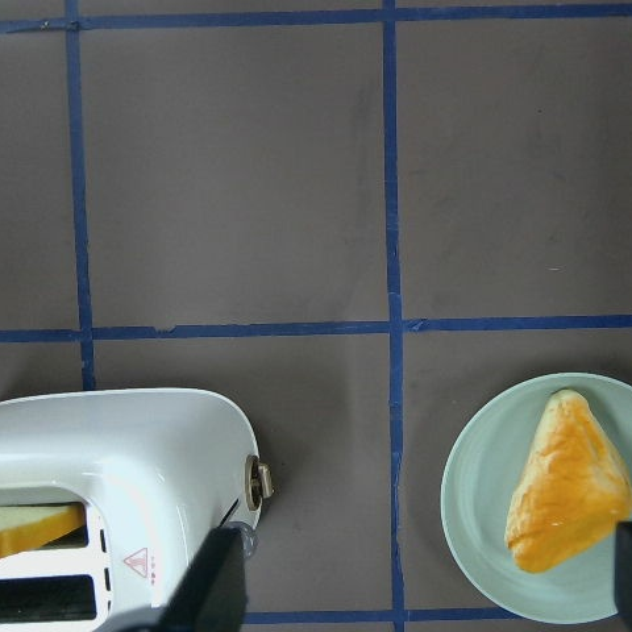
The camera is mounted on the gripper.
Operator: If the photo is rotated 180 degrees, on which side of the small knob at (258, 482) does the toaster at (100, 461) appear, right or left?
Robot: right
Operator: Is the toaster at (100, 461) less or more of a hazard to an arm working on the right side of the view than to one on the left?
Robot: less
